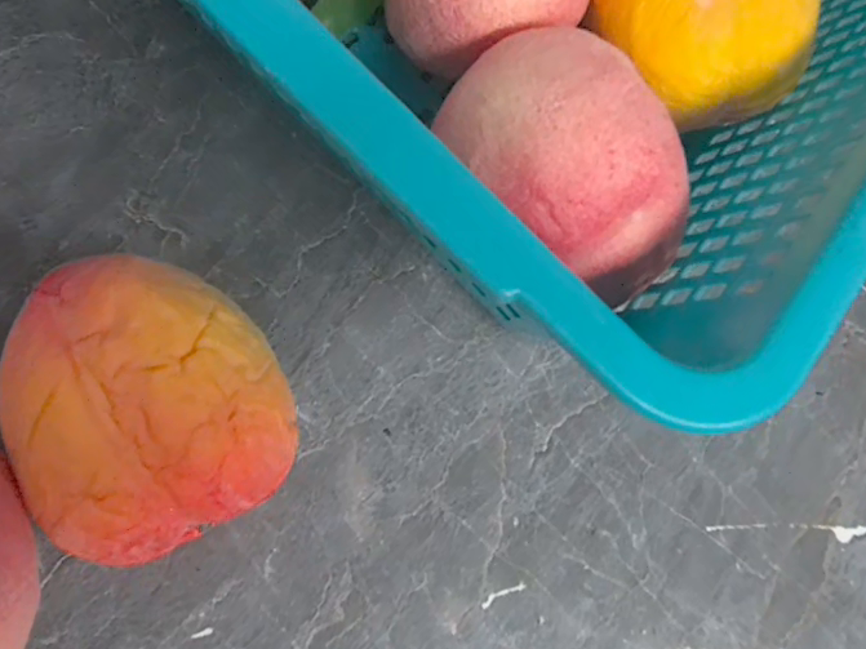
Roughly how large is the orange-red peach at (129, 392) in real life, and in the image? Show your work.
Actual size ≈ 6.7 cm
Opposite edges: (64, 266), (201, 530)
Size in pixels = √((201 − 64)² + (530 − 266)²) = 297 px
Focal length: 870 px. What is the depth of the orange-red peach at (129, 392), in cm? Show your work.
Distance = focal length × actual size / size in pixels = 870 × 6.7 / 297 = 19.6 cm
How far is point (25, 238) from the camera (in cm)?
25.9
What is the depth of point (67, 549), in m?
0.206
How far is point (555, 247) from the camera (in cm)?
23.5
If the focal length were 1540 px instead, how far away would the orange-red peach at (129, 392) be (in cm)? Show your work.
Distance = focal length × actual size / size in pixels = 1540 × 6.7 / 297 = 34.7 cm
